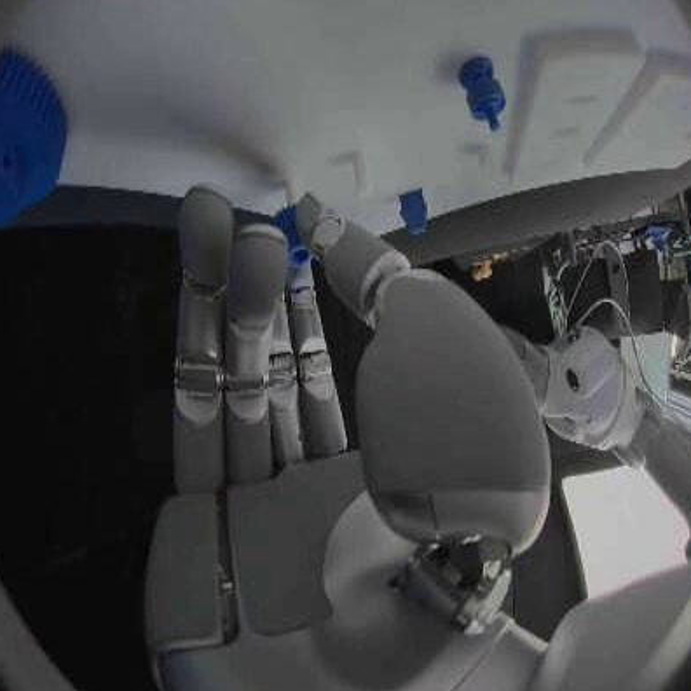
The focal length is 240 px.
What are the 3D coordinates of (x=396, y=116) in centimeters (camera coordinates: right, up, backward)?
(2.4, 8.3, -8.5)

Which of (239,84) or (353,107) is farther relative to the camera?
(353,107)

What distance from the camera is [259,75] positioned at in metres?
0.054

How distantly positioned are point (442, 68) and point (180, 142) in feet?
0.349

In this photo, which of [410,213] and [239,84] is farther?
[410,213]

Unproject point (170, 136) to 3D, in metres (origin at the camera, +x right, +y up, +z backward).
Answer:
(-0.070, 0.064, -0.062)

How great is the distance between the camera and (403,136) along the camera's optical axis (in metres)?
0.099

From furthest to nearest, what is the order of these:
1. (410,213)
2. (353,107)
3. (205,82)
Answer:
(410,213) > (353,107) > (205,82)

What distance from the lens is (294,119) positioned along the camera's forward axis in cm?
7.8

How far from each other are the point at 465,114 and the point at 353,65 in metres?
0.061

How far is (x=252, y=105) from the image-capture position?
6.5 cm

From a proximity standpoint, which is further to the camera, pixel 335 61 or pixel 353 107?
pixel 353 107

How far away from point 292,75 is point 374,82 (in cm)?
3.1

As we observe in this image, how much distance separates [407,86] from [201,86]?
3.01 inches

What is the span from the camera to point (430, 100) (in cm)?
7.5

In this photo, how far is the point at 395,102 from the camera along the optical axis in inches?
3.00

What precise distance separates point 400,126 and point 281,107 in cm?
5.7

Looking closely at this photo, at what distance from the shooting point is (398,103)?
0.077 metres

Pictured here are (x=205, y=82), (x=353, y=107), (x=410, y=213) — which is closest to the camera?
(x=205, y=82)

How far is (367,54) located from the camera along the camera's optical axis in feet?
0.175

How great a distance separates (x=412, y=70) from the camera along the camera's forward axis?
0.060 meters

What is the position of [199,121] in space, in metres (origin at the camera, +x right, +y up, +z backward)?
(-0.056, 0.067, -0.062)
